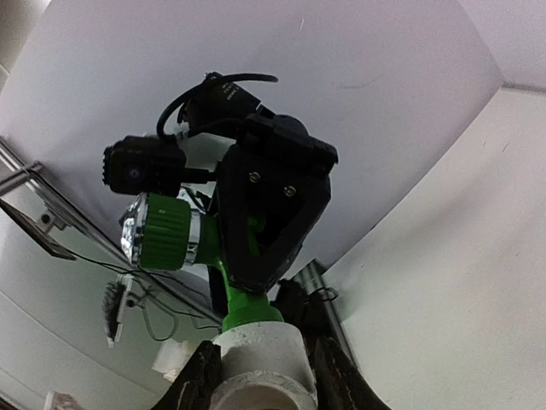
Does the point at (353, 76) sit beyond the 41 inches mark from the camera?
No.
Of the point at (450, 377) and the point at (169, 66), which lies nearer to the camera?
The point at (450, 377).
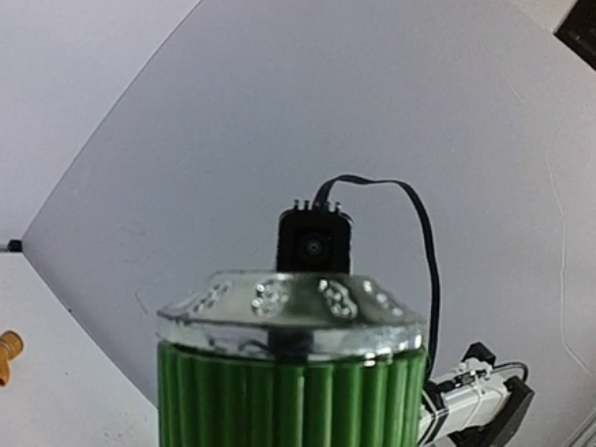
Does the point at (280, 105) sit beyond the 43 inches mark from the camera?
No.
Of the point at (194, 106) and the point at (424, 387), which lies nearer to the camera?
The point at (424, 387).
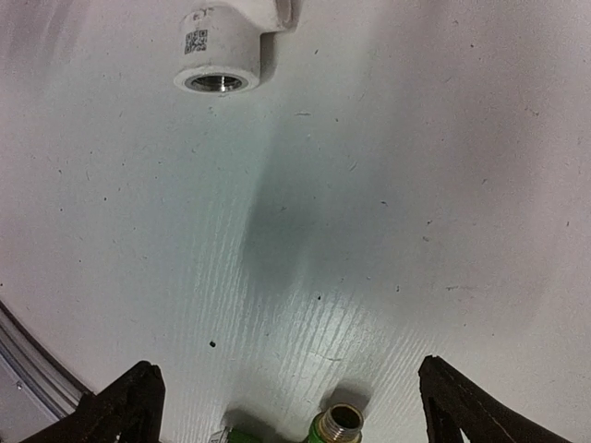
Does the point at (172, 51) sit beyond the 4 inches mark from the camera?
Yes.
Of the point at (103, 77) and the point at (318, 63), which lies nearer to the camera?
The point at (318, 63).
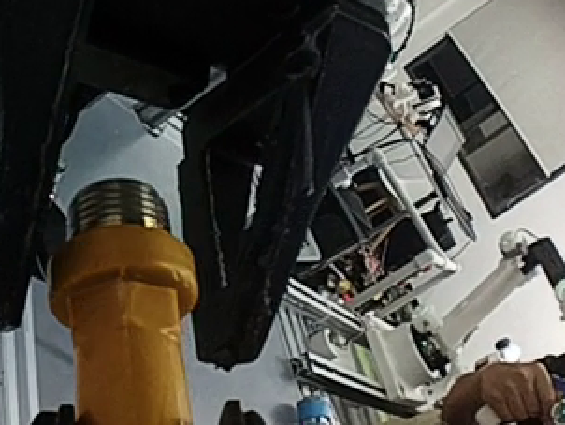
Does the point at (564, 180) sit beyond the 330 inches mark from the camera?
No.
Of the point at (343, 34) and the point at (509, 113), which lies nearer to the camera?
The point at (343, 34).
